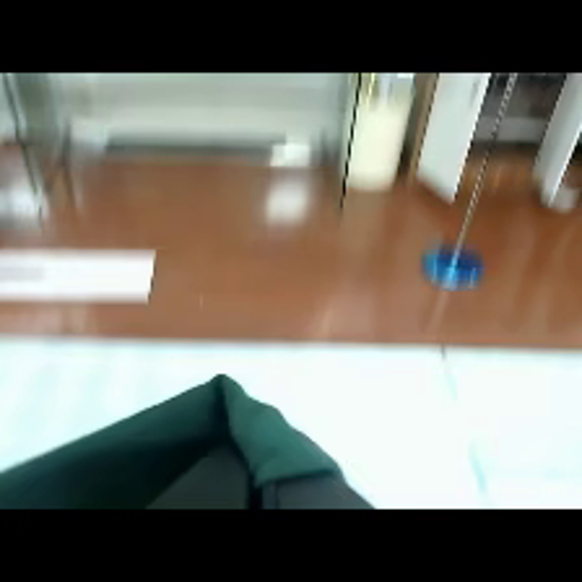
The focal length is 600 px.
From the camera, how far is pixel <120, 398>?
Pixel <120, 398> sits about 35.1 in away.
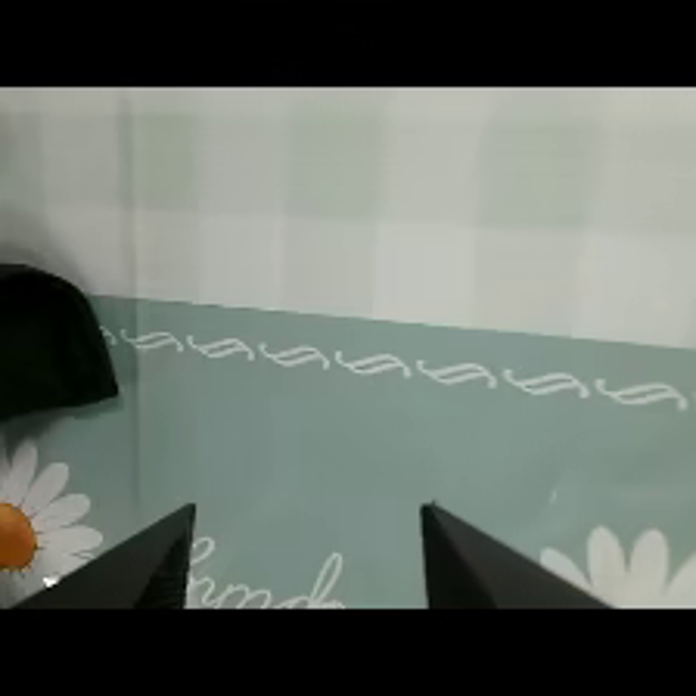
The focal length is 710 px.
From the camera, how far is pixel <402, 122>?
Pixel <402, 122> sits about 11.5 in away.
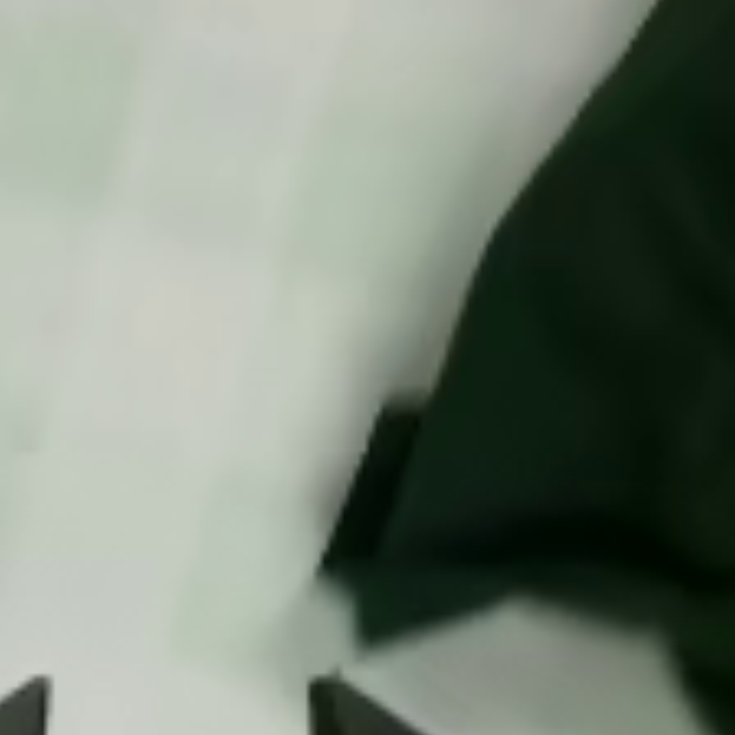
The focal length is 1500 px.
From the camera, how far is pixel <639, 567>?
Pixel <639, 567> sits about 12.6 in away.
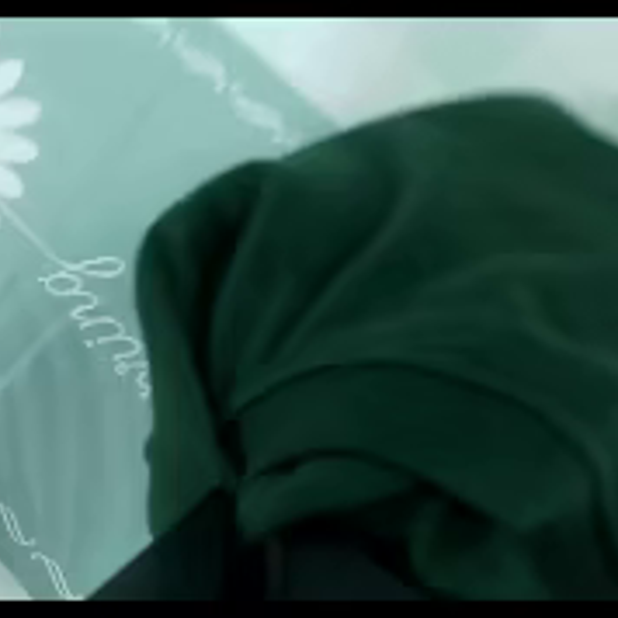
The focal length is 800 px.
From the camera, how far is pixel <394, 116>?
Pixel <394, 116> sits about 13.4 in away.
